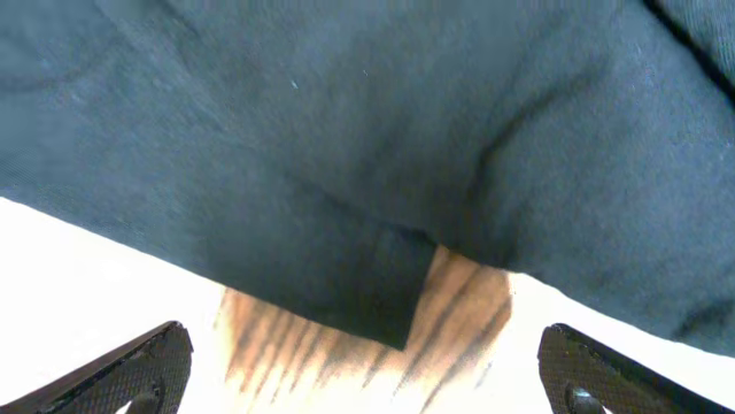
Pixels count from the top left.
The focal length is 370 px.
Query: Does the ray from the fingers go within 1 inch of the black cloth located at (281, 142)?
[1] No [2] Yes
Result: 1
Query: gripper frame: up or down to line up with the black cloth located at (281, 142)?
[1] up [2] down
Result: 1
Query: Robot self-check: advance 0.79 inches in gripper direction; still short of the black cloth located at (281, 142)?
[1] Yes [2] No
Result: 1
